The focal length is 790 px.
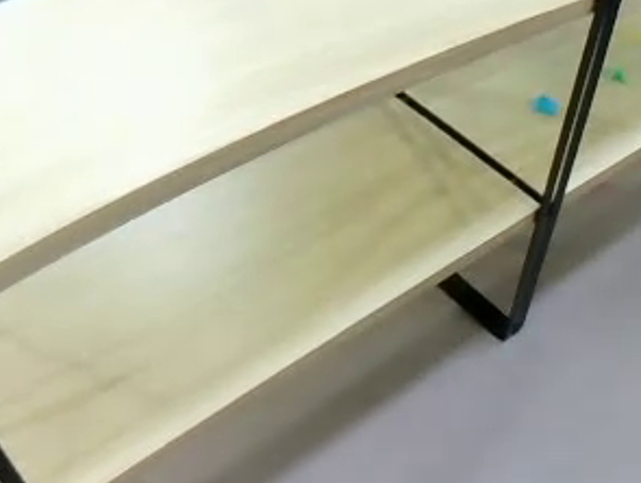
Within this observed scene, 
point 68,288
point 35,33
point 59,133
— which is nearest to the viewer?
point 59,133

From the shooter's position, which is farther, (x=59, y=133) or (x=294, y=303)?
(x=294, y=303)

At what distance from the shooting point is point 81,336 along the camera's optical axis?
0.482 meters

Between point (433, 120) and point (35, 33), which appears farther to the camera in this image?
point (433, 120)

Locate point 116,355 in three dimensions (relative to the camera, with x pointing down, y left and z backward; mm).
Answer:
(68, 127, -472)

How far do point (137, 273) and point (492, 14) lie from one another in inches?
11.01

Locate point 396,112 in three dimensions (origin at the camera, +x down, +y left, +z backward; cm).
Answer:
(-10.6, -6.1, -63.8)

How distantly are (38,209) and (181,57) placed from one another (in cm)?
11.0

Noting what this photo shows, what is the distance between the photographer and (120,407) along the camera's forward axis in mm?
446

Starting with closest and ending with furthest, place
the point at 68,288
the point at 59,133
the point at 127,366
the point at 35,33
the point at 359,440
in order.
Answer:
1. the point at 59,133
2. the point at 35,33
3. the point at 127,366
4. the point at 68,288
5. the point at 359,440

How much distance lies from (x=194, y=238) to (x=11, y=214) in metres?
0.242

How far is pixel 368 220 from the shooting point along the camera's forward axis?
550 millimetres

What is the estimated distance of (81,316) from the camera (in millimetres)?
494

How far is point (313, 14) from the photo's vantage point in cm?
39.6

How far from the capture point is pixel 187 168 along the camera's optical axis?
32.1 cm

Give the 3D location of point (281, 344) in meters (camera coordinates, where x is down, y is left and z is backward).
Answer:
(0.063, 0.024, -0.479)

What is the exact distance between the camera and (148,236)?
541 mm

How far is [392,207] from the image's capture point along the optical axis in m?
0.559

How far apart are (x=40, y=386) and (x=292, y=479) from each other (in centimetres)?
21.9

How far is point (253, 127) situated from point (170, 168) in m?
0.041

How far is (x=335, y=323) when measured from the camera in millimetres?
489

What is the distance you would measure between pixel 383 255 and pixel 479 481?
0.657 ft
